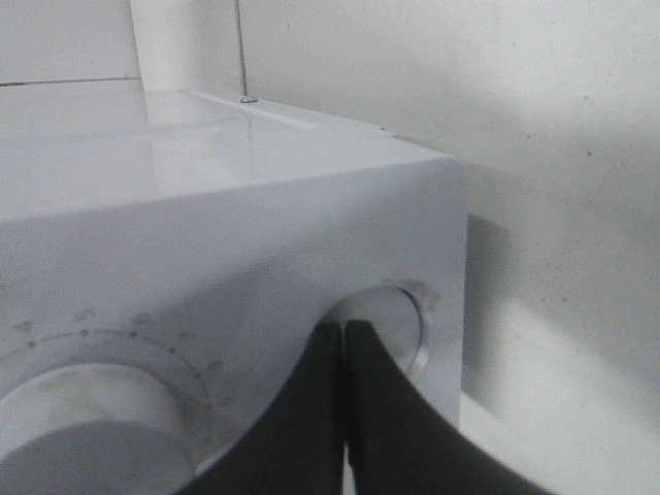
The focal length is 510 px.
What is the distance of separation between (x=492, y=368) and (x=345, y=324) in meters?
0.058

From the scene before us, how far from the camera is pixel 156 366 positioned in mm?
101

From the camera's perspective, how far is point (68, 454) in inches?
3.29

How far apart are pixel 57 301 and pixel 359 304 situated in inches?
2.40

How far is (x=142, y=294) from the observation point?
9.7 cm

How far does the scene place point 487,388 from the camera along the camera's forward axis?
15.3cm

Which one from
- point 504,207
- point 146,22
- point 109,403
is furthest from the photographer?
point 146,22

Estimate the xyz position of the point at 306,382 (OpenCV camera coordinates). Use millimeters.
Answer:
(-4, 27, 91)

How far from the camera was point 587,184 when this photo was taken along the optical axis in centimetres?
11.3

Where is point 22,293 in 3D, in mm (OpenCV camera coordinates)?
(-53, 11, 89)

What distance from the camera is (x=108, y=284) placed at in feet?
0.309

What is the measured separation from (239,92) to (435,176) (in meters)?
0.269

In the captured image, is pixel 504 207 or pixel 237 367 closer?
pixel 237 367

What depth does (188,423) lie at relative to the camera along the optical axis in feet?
0.344

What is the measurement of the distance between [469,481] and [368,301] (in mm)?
57

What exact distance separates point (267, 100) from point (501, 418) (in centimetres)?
22.1

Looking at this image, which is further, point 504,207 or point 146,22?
point 146,22

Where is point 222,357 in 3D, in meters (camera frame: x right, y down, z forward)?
(-0.022, 0.027, 0.107)

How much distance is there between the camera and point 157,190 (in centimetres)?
10.2

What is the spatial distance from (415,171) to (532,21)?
0.149ft

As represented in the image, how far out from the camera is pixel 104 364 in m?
0.096

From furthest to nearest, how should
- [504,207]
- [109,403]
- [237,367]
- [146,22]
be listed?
[146,22], [504,207], [237,367], [109,403]

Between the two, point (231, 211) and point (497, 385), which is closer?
point (231, 211)
